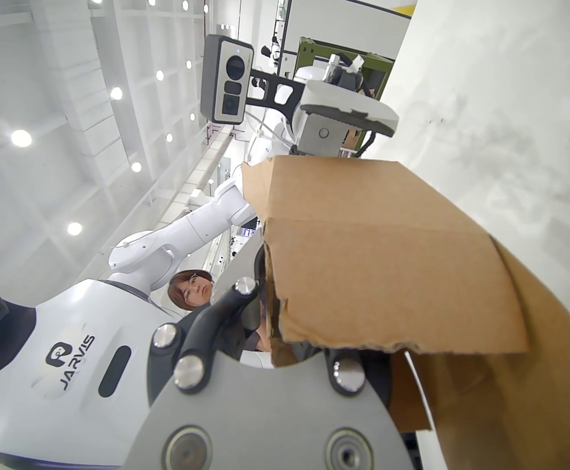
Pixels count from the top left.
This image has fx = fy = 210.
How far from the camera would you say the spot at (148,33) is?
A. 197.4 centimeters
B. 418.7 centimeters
B
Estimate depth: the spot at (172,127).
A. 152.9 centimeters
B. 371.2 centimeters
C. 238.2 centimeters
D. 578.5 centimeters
D
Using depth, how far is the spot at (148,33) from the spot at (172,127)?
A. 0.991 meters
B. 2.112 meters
B
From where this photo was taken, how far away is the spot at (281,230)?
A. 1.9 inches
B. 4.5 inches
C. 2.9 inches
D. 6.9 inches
C
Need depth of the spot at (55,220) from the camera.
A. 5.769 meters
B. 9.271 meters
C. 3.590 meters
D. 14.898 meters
C
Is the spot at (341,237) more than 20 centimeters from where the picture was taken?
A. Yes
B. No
B
